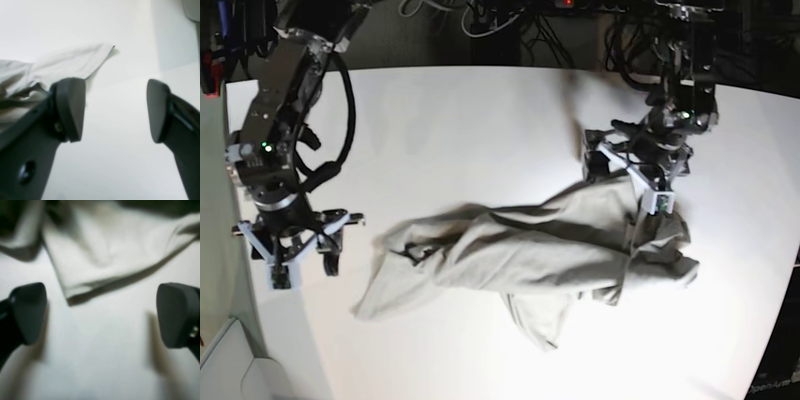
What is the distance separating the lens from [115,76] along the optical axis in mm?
315

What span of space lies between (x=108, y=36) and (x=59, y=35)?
0.362ft

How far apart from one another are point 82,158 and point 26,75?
0.597 feet

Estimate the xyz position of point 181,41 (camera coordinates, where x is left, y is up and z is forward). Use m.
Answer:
(-0.209, 0.150, 0.368)

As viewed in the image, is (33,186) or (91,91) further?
(91,91)

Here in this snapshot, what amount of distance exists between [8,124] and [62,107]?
229 millimetres

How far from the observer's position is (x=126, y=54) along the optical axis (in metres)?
0.34

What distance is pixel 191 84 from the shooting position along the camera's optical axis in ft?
1.06

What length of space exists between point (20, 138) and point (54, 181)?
212 mm

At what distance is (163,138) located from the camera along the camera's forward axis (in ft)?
0.29

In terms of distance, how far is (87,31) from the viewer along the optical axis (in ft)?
1.15

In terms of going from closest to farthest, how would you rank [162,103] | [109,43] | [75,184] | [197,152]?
[197,152], [162,103], [75,184], [109,43]

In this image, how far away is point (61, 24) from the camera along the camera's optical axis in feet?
1.16

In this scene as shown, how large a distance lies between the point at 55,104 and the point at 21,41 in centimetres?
30.4

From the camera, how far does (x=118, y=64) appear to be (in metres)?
0.33

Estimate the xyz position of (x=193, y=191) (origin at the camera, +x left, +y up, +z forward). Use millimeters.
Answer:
(-43, -42, 66)

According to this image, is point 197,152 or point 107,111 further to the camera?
point 107,111

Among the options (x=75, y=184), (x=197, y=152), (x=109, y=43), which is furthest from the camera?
(x=109, y=43)

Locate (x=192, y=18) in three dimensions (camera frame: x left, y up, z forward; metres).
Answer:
(-0.258, 0.228, 0.399)

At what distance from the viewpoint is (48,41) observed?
1.092 feet

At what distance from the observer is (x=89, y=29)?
35.4 cm

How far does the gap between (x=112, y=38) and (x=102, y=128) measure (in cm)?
20.8

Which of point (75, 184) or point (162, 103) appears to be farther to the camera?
point (75, 184)
